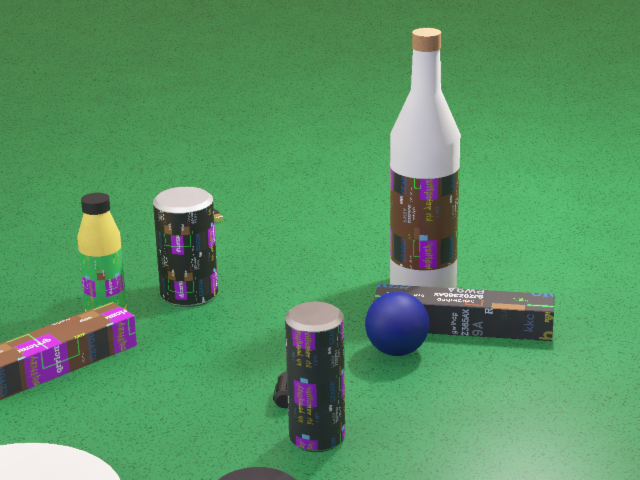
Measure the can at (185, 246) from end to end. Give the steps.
Physical span ~ 13.4 cm
Edges: (182, 187), (189, 306)
Span in pixels = sqrt((189 - 182)**2 + (306 - 187)**2) = 119 px
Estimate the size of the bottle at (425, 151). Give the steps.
Physical span ~ 28.7 cm
Edges: (425, 28), (425, 286)
Span in pixels = 286 - 28 = 258 px
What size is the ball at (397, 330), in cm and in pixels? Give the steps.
Physical span ~ 6.4 cm
Edges: (397, 292), (397, 355)
Span in pixels = 355 - 292 = 63 px
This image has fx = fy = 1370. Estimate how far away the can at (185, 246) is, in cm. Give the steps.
Distance = focal length * physical span / span in pixels = 1370 * 13.4 / 119 = 154.3 cm
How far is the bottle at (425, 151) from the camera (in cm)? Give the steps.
Distance = focal length * physical span / span in pixels = 1370 * 28.7 / 258 = 152.4 cm
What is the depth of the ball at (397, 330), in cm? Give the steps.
Distance = focal length * physical span / span in pixels = 1370 * 6.4 / 63 = 139.2 cm
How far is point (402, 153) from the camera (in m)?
1.466
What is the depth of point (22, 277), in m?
1.608
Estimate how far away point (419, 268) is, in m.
1.514
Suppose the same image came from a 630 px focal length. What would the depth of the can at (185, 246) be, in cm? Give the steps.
Distance = focal length * physical span / span in pixels = 630 * 13.4 / 119 = 70.9 cm
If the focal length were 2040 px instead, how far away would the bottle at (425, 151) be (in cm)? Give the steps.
Distance = focal length * physical span / span in pixels = 2040 * 28.7 / 258 = 226.9 cm
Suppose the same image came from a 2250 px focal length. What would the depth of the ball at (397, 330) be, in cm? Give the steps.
Distance = focal length * physical span / span in pixels = 2250 * 6.4 / 63 = 228.6 cm
